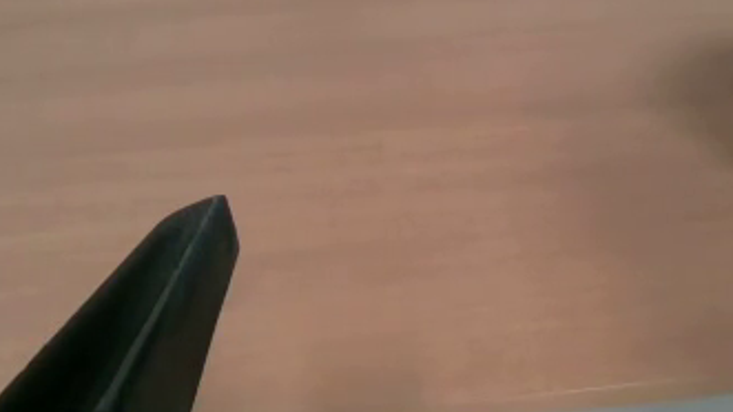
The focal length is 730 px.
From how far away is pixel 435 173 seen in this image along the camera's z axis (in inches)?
16.40

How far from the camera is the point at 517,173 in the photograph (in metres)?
0.41

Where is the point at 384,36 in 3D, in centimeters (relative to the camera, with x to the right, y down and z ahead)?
(1.5, -12.5, 54.4)

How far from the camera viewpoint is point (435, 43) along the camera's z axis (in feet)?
1.74

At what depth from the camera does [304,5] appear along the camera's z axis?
23.25 inches

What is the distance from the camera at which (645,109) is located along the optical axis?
1.474ft

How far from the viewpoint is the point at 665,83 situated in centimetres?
47.2

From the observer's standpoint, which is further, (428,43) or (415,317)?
(428,43)

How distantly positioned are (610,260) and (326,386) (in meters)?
0.15

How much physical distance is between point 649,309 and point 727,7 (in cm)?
33.6

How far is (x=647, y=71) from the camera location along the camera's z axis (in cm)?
48.4

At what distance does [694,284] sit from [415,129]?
0.19 m

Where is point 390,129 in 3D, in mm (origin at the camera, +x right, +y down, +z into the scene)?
(17, -47, 452)

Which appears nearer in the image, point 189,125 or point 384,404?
point 384,404

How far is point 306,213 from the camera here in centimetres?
39.9

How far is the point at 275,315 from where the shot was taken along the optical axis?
347mm

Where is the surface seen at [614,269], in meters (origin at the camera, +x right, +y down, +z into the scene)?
(0.124, 0.031, 0.349)

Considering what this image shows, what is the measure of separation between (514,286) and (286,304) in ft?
0.36

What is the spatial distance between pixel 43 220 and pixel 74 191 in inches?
0.99

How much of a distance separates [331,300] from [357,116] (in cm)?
15.5

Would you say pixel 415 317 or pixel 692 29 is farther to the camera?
pixel 692 29
